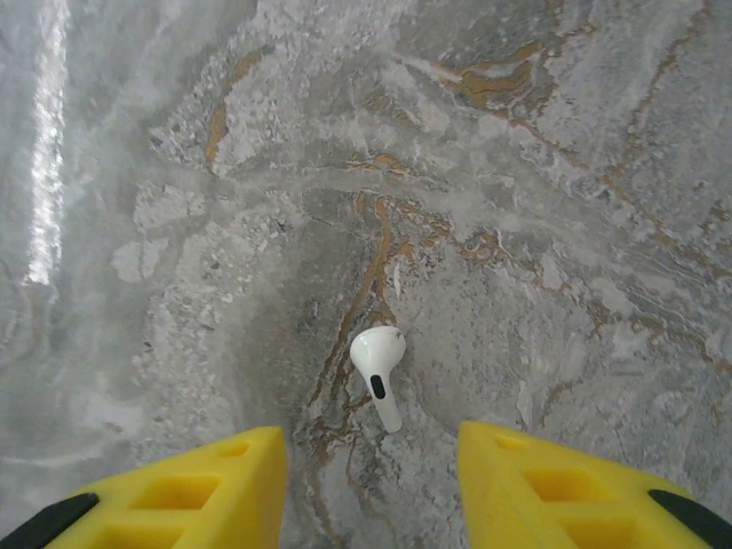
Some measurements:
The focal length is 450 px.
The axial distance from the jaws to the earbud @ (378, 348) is 35 mm.
